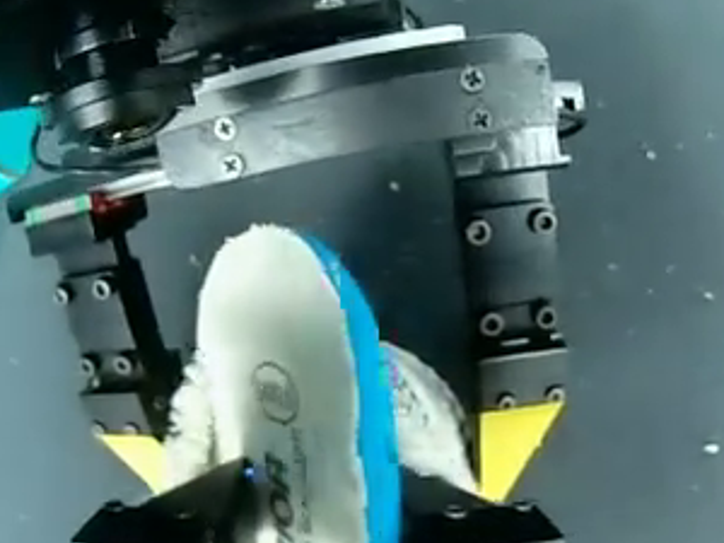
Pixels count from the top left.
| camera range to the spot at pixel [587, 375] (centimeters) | 13.8 |
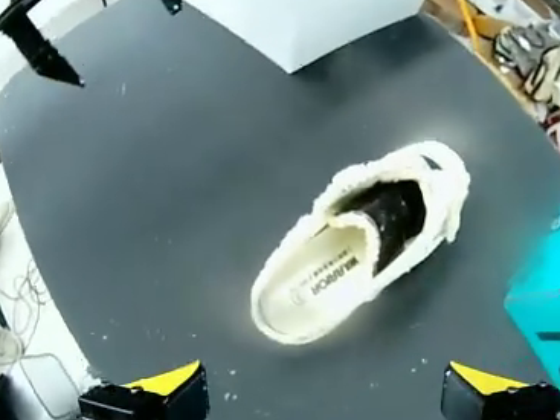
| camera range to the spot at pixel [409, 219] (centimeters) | 25.8 |
